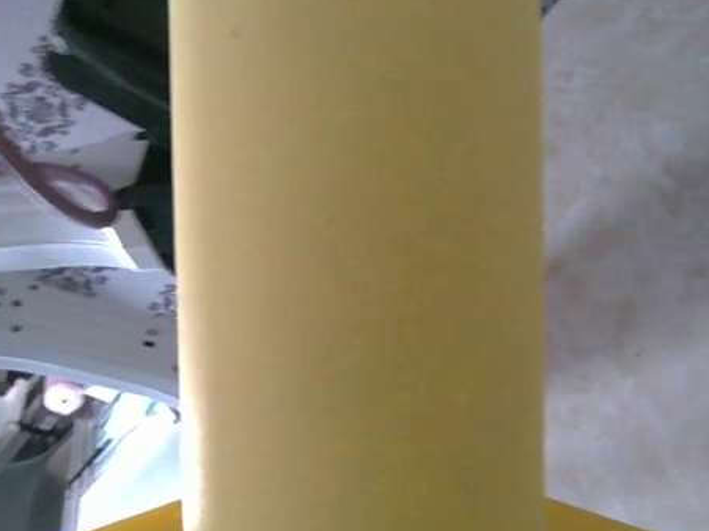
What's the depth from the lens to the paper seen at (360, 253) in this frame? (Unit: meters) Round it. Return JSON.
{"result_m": 0.05}
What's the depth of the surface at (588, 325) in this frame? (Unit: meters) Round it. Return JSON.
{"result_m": 0.45}
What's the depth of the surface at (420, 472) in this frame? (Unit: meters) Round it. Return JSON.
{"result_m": 0.05}
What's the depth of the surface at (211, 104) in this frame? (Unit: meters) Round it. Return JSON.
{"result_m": 0.06}
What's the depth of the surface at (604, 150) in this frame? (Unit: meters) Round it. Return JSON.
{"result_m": 0.52}
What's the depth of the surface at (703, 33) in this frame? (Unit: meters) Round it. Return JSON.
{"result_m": 0.50}
